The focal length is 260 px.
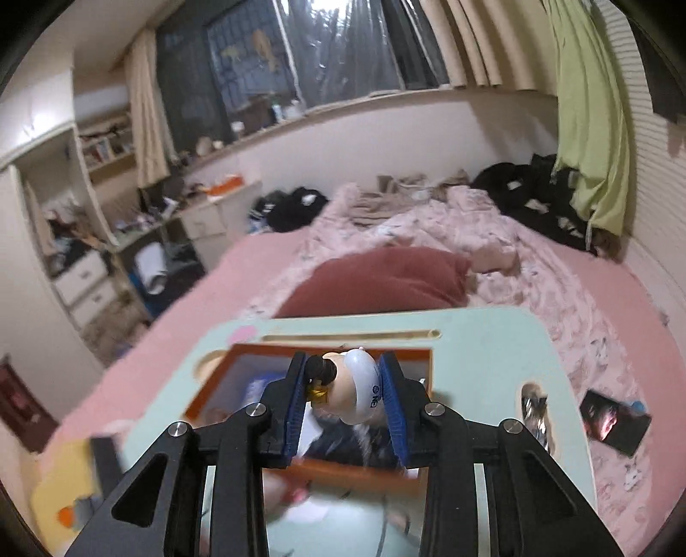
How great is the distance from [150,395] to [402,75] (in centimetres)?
168.9

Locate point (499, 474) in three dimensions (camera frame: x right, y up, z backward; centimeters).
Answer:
(4.5, -5.3, -5.1)

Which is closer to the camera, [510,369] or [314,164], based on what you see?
[510,369]

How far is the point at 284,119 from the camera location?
4.225 feet

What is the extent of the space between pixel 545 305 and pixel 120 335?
7.560 ft

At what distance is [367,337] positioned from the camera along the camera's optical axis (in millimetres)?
368

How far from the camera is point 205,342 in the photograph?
1.476 ft

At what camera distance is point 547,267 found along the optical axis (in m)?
0.56

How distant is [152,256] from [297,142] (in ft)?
4.22

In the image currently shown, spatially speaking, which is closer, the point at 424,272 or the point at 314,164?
the point at 424,272

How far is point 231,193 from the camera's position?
1.35 m

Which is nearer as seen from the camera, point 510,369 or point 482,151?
point 510,369

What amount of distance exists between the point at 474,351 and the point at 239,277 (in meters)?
0.97

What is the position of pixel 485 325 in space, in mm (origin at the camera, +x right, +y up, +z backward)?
(198, -50, -325)

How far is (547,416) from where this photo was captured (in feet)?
0.62

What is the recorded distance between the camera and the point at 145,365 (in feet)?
2.25

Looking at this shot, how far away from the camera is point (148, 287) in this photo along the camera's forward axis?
1.43 metres

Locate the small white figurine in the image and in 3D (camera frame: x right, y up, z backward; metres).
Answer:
[357,386], at (0.007, -0.044, -0.115)
